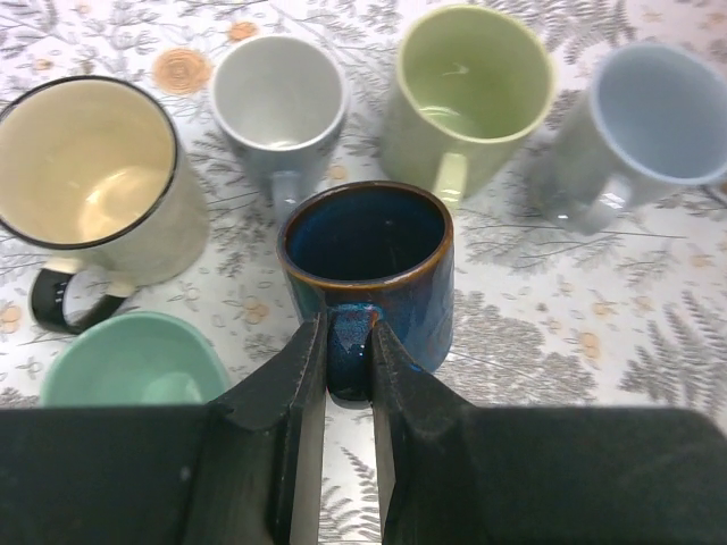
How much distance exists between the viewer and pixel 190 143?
0.998 feet

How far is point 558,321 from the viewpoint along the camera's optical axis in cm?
29.4

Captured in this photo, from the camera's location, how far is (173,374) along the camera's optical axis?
10.28 inches

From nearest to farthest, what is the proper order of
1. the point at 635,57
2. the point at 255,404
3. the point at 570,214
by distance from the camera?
the point at 255,404 < the point at 635,57 < the point at 570,214

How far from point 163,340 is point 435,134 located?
0.18 m

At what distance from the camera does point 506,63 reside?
0.865 ft

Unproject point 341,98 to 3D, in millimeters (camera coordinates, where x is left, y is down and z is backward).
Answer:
(7, -90, -223)

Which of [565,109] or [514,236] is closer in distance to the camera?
[514,236]

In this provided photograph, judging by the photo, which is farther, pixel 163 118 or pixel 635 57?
pixel 635 57

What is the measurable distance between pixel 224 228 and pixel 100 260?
3.61 inches

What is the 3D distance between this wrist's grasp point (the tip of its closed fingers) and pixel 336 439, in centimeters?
13.8

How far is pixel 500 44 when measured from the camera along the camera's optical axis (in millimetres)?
257

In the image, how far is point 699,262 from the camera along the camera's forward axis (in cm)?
31.5

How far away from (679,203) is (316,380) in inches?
13.79

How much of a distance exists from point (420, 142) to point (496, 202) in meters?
0.10

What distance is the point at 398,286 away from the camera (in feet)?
0.46

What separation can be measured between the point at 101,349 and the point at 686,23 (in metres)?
0.50

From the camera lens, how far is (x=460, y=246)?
0.30 metres

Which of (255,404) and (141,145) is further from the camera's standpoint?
(141,145)

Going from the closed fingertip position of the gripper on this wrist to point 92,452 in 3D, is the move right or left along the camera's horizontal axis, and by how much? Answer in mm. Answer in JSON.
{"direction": "left", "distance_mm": 18}

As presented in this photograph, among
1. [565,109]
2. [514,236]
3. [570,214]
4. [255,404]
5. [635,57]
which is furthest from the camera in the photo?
[565,109]

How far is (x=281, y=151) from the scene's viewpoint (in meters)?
0.21

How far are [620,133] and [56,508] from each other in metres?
0.33

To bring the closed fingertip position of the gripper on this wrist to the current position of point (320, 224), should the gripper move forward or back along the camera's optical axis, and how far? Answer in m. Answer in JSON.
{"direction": "forward", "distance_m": 0.030}

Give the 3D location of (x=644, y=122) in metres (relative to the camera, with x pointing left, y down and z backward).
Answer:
(-0.174, -0.093, -0.265)

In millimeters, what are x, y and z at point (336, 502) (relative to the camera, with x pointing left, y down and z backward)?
(10, 129, -253)

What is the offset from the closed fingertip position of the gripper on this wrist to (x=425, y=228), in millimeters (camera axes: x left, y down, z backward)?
(-29, -37, -24)
